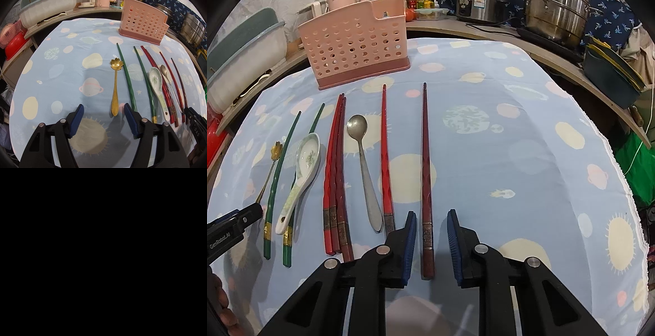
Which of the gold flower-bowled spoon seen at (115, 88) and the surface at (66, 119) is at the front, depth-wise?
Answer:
Of the gold flower-bowled spoon seen at (115, 88) and the surface at (66, 119), the one in front from the camera's view is the surface at (66, 119).
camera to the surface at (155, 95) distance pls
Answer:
By my estimate, the surface at (155, 95) is 13.8 cm from the camera.
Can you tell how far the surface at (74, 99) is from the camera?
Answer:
Seen from the camera, the surface at (74, 99) lies at a depth of 12.7 cm.
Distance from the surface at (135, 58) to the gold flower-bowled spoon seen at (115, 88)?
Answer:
Taking depth into account, the gold flower-bowled spoon seen at (115, 88) and the surface at (135, 58) are 10.7 cm apart.
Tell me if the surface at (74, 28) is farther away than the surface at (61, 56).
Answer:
Yes
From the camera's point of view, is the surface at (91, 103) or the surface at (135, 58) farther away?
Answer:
For the surface at (135, 58) versus the surface at (91, 103), the deeper object is the surface at (135, 58).
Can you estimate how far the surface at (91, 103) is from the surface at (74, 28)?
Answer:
The surface at (74, 28) and the surface at (91, 103) are 30.1 cm apart.
